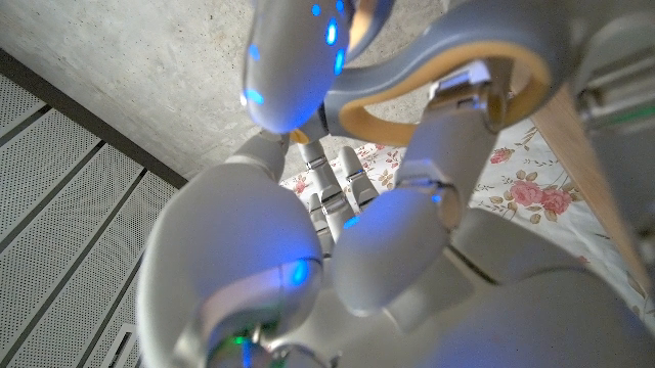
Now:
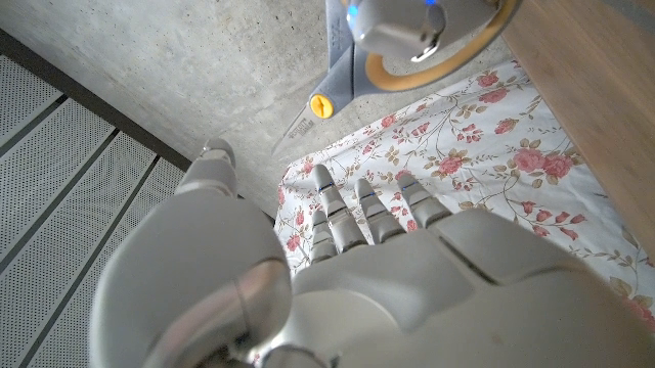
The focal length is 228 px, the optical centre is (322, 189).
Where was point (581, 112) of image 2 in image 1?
[580, 150]
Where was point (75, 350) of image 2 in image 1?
out of view
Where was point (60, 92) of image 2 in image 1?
[44, 102]
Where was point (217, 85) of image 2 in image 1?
[209, 100]
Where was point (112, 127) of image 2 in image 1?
[97, 139]
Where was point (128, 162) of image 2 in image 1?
[114, 173]
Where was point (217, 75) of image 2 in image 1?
[209, 90]
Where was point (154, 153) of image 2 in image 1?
[140, 167]
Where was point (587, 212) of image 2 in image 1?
[590, 253]
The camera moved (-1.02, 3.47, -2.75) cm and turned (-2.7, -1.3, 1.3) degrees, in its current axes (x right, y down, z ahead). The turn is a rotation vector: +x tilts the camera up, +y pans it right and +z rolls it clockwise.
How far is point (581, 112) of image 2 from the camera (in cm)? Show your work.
Same point in image 1: (580, 150)
Lens distortion: small, but non-square pixels can throw off triangulation
Depth ~ 39.9 cm
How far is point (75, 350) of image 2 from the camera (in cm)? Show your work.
Same point in image 1: out of view, so can't triangulate
Depth ~ 85.4 cm
